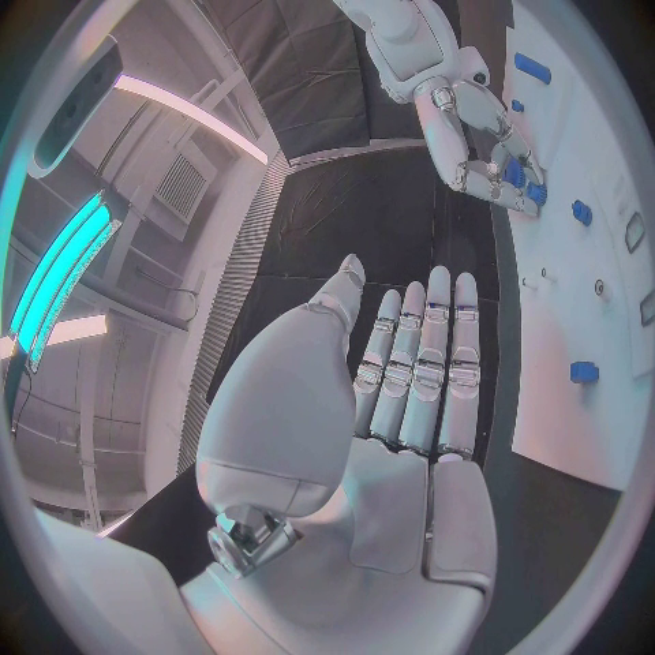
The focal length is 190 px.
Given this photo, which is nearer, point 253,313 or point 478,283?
point 478,283

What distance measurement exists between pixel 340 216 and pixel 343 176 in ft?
0.957

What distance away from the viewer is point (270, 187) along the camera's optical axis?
1.438 metres

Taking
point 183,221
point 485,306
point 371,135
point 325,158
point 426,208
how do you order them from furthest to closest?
1. point 183,221
2. point 325,158
3. point 371,135
4. point 426,208
5. point 485,306

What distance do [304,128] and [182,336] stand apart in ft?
5.682

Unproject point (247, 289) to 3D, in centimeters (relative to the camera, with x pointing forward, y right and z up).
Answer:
(118.0, -56.9, 21.7)

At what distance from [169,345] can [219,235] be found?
3.408 feet

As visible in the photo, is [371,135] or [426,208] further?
[371,135]

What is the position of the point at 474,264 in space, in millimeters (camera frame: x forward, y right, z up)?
(585, 569, 209)

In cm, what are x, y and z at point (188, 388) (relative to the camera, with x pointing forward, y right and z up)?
(123.5, -117.1, -38.8)

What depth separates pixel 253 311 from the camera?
3.512 feet

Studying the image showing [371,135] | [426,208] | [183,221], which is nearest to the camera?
[426,208]

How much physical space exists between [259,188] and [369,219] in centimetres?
129.2

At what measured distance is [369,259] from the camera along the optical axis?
81.1cm

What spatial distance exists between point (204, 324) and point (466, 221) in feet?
5.976

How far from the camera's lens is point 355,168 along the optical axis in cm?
100.4

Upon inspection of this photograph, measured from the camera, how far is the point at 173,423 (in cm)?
121.7

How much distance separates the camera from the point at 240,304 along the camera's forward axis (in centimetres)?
117.5

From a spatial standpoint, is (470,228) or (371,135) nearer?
(470,228)

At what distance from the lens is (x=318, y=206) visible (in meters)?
1.056

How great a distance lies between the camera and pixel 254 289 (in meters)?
1.130

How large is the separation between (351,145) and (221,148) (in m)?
2.022

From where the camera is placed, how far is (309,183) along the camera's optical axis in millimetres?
1176
